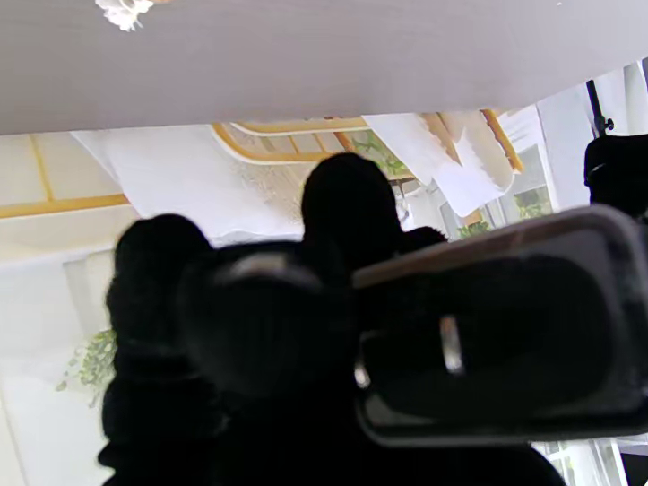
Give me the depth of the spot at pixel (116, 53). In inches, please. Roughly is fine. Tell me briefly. Close to 13in.
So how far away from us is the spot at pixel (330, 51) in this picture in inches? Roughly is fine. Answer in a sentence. It's about 16in away.
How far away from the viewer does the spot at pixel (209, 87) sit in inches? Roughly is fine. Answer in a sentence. It's 17in away.
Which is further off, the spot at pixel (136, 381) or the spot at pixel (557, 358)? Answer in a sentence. The spot at pixel (136, 381) is deeper.
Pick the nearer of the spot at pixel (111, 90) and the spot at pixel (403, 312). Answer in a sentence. The spot at pixel (403, 312) is closer to the camera.
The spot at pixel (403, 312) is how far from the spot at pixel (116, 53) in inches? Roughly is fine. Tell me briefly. Straight line: 13in.
